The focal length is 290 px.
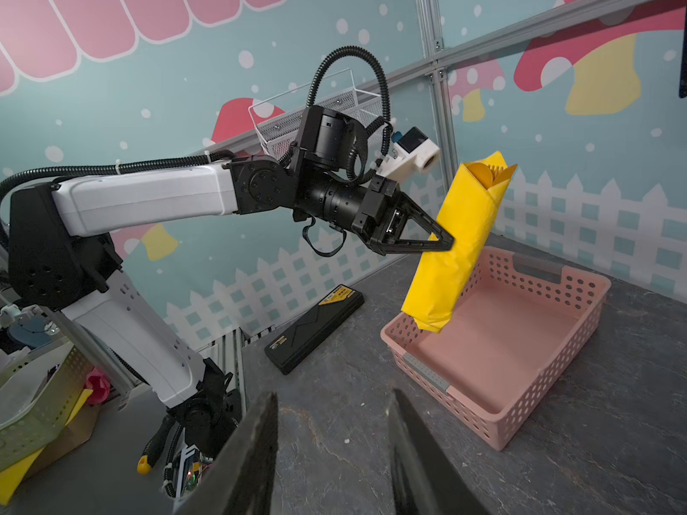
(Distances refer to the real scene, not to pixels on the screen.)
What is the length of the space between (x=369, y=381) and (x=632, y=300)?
1.501ft

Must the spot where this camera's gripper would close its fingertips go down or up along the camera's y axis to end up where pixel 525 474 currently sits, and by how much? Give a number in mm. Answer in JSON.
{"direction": "down", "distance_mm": 196}

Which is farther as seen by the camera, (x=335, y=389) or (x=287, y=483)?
(x=335, y=389)

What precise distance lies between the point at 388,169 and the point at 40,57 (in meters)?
0.653

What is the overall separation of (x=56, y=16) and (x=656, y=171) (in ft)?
3.377

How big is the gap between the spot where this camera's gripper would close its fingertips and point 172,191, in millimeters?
309

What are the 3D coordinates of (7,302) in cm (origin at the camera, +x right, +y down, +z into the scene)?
(-79.4, 10.0, 64.7)

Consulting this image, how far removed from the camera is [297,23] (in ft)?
1.990

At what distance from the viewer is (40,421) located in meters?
0.534

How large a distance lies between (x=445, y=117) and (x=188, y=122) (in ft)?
2.128

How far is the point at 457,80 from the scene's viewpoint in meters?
0.727

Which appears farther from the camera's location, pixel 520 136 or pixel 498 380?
pixel 520 136

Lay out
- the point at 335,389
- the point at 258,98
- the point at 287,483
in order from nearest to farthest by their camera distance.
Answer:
the point at 287,483 < the point at 335,389 < the point at 258,98

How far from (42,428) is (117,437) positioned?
0.415ft

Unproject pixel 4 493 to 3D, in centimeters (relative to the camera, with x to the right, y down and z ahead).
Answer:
(-62.7, 40.7, 51.9)

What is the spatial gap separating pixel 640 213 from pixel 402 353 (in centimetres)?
46.8

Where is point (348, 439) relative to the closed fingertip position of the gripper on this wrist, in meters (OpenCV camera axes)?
(0.010, 0.217, 0.363)

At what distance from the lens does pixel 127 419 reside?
24.80 inches

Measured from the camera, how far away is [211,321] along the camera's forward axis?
2.470 feet

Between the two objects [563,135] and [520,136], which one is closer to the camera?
[563,135]

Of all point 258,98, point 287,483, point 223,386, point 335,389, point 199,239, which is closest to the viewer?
point 287,483

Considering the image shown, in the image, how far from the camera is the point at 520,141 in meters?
0.647

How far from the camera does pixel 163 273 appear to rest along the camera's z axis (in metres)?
0.667

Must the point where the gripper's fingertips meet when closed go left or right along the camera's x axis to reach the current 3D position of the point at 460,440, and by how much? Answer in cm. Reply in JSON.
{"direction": "right", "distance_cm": 16.4}

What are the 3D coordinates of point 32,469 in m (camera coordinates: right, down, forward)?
(-0.635, 0.405, 0.574)

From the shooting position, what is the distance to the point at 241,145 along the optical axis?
63.0cm

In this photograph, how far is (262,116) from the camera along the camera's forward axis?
640 millimetres
